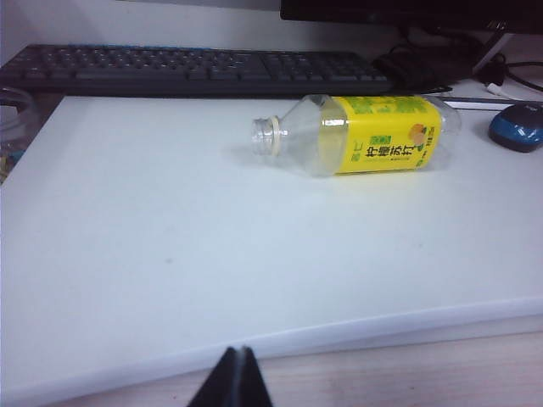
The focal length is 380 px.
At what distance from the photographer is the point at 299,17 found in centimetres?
45.5

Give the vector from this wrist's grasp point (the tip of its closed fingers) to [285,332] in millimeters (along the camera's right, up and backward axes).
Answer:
(13, -29, -106)

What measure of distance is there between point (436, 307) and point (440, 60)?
445 mm

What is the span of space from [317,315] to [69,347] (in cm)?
12.4

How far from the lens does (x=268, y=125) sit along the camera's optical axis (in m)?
0.303

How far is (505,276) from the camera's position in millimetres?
250

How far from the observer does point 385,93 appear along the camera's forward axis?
0.487m

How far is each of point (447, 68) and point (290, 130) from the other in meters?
0.360

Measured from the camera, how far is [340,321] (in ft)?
0.687

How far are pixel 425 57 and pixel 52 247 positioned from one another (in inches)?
20.74

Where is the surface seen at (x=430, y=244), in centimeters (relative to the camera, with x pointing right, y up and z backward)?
(10.6, -2.8, -26.9)

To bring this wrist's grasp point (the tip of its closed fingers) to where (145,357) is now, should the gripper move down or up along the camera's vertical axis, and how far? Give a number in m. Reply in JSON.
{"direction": "down", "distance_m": 0.034}

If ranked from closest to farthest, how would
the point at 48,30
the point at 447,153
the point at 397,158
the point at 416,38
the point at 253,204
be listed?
the point at 253,204
the point at 397,158
the point at 447,153
the point at 48,30
the point at 416,38

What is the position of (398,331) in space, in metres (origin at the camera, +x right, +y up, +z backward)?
(0.068, -0.072, -0.221)

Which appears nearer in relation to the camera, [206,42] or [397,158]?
[397,158]

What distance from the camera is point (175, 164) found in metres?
0.323

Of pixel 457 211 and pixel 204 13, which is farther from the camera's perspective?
pixel 204 13

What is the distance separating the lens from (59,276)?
0.217 m

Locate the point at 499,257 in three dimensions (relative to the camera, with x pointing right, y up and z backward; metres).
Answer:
(0.151, -0.036, -0.265)

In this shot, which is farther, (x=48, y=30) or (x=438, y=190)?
(x=48, y=30)

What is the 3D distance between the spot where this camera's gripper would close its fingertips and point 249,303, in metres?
0.120

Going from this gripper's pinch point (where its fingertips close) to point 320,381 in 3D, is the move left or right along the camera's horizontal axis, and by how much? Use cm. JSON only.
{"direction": "right", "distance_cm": 3.5}

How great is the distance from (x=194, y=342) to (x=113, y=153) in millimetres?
200

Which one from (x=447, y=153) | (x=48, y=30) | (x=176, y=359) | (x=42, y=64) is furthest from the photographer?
(x=48, y=30)

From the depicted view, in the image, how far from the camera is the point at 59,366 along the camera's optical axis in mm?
175

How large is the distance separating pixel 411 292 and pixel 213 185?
0.165 meters

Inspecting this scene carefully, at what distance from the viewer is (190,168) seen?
0.320m
